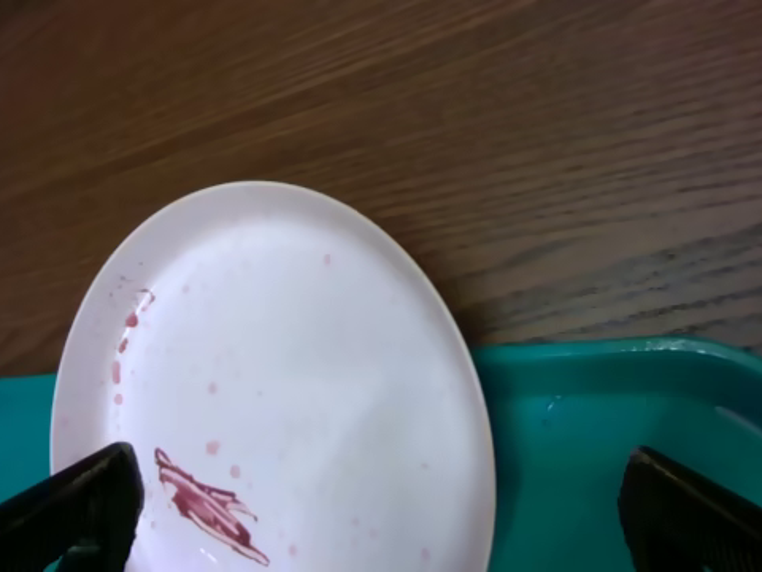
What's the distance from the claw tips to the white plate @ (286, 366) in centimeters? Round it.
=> approx 11 cm
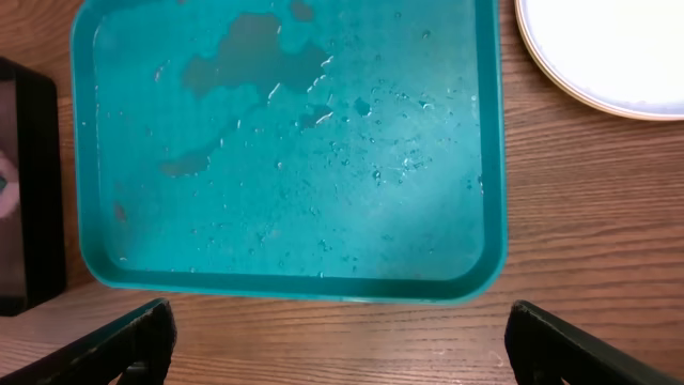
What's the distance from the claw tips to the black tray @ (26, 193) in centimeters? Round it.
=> approx 41 cm
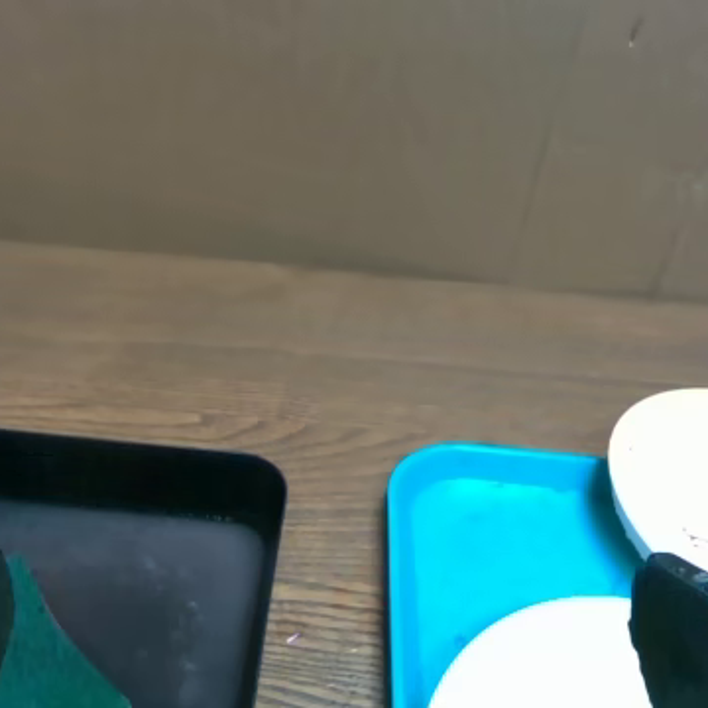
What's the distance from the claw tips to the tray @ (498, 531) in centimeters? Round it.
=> approx 26 cm
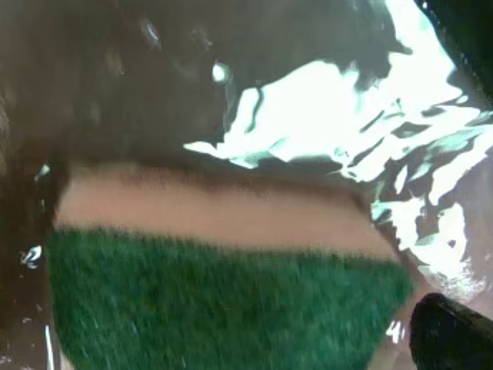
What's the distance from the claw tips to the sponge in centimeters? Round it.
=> approx 1 cm
